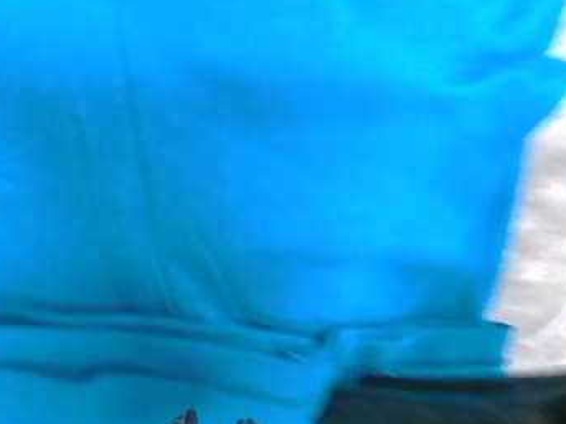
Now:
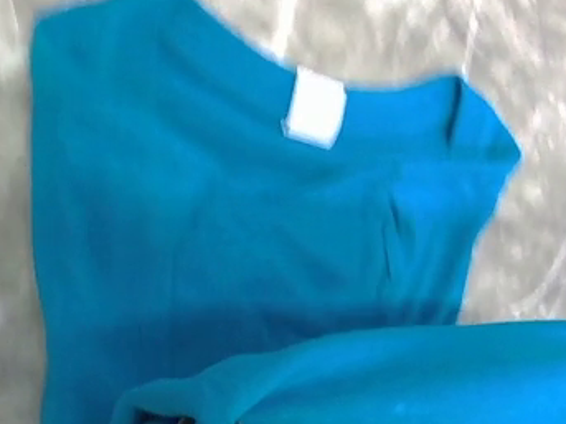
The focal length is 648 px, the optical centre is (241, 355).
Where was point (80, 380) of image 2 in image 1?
out of view
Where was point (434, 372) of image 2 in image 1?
out of view
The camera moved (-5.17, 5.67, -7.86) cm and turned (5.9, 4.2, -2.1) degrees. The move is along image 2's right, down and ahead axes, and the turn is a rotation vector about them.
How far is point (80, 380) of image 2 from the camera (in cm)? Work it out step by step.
Same point in image 1: out of view, so can't triangulate
Depth ≈ 24.0 cm
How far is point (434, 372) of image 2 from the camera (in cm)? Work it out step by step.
Same point in image 1: out of view, so can't triangulate
Depth ≈ 21.2 cm
